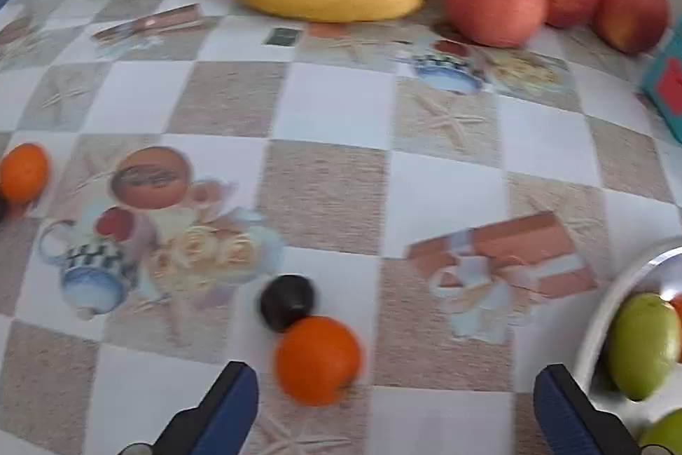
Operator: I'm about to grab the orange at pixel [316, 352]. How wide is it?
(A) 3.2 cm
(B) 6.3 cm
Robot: A
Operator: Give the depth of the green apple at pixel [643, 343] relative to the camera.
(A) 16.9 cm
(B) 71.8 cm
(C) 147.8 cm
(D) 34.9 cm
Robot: A
